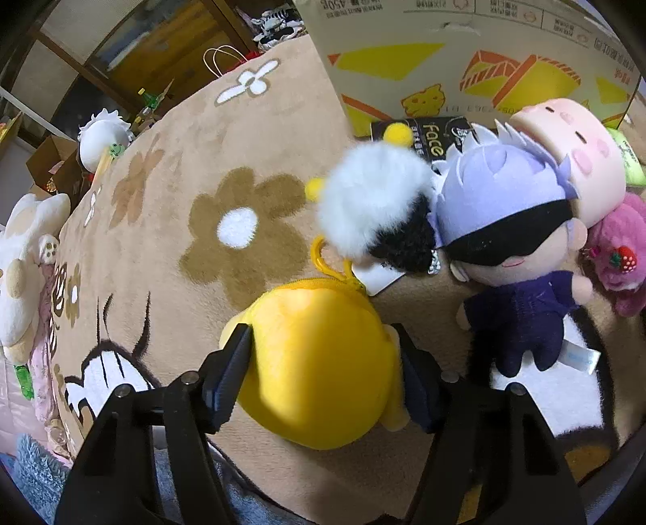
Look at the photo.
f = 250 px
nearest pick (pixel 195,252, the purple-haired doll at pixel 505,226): The purple-haired doll at pixel 505,226
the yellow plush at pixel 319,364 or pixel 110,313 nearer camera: The yellow plush at pixel 319,364
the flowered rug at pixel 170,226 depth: 20.2 centimeters
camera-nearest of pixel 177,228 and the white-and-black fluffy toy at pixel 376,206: The white-and-black fluffy toy at pixel 376,206
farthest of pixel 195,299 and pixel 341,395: Pixel 195,299
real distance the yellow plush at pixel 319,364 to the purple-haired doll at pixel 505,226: 8.8 centimeters
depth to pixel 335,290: 10.4 centimeters
